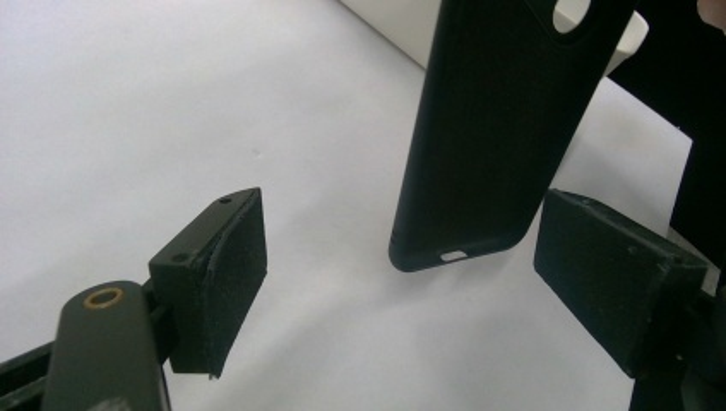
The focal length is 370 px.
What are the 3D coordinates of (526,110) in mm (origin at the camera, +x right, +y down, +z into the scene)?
(64, -37, 145)

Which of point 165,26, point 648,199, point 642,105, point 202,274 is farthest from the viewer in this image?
point 642,105

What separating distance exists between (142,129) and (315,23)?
17.0cm

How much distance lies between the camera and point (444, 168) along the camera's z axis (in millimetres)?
145

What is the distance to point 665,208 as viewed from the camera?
12.78 inches

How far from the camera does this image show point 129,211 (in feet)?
0.574

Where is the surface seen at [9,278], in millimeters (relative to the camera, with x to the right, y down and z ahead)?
(-140, 29, 146)

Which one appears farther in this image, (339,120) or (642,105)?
(642,105)

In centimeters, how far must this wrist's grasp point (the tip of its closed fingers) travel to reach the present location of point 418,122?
4.2

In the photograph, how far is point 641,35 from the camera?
258 mm

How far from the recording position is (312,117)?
246 mm

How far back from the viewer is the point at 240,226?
0.083 metres

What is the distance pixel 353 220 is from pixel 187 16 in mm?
192

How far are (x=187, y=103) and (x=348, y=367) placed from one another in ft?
0.571

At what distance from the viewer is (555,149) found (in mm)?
162

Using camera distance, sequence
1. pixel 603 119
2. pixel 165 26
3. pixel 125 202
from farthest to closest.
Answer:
pixel 603 119, pixel 165 26, pixel 125 202

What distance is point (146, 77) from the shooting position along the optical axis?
0.221 meters

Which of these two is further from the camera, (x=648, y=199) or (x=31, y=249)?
(x=648, y=199)

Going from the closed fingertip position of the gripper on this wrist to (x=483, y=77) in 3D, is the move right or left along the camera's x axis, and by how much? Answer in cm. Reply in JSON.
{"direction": "right", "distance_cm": 3.3}

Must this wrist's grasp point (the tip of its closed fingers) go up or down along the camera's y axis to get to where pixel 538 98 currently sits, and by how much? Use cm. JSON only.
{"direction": "up", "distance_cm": 4.4}

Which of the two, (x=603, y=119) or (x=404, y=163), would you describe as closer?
(x=404, y=163)

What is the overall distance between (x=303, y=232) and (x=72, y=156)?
119mm

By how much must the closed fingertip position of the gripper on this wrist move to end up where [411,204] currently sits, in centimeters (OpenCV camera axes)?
(1.0, -0.2, 3.8)

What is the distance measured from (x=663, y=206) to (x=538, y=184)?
239 mm

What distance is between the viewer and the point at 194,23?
260 millimetres

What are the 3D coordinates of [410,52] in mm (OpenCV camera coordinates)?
(39, -129, 312)

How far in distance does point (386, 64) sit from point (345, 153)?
0.361 ft
